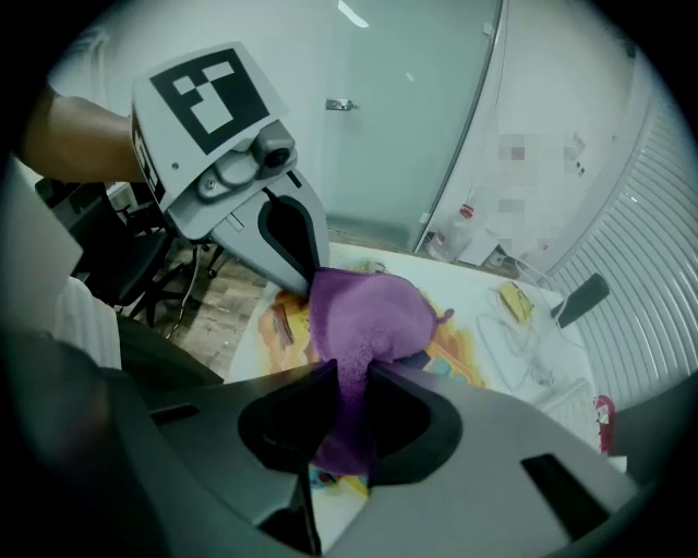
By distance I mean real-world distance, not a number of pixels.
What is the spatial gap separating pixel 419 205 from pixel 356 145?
64.7 cm

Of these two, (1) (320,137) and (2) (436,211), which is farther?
(2) (436,211)

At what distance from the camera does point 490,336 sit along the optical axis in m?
0.168

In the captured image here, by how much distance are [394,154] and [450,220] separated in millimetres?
745

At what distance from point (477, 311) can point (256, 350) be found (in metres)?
0.264

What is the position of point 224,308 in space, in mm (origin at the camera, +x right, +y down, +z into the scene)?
(-818, 193, 896)

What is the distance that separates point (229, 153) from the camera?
7.4 cm

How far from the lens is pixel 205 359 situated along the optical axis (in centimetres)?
69.4

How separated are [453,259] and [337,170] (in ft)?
4.406

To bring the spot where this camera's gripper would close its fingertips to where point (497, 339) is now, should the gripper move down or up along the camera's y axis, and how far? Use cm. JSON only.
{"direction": "down", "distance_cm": 2.6}

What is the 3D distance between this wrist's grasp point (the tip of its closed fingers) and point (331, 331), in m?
0.024

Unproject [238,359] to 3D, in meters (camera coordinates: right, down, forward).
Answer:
(-0.107, 0.076, 0.129)

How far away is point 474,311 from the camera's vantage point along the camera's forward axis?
0.615 feet

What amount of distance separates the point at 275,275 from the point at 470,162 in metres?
1.617

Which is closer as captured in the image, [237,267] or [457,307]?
[457,307]

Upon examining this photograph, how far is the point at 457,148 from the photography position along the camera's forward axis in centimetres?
78.7

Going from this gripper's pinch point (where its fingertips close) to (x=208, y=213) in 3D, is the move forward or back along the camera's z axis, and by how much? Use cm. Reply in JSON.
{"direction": "back", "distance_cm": 2.5}

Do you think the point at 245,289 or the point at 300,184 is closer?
the point at 300,184

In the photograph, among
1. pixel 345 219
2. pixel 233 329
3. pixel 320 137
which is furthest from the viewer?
pixel 345 219

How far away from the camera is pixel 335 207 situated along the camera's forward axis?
136.8 centimetres

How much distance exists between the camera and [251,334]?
14.4cm

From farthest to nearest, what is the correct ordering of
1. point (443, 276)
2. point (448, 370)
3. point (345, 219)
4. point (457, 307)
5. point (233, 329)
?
1. point (345, 219)
2. point (233, 329)
3. point (443, 276)
4. point (457, 307)
5. point (448, 370)

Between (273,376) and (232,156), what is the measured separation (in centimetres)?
13.3

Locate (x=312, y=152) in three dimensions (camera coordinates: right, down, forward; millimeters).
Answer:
(-301, -978, 1066)

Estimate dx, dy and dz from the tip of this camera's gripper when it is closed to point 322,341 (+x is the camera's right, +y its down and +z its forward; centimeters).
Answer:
(-1.7, -0.2, 2.1)

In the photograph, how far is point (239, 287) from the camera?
101.2 centimetres

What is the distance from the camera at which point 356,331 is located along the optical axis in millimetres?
115
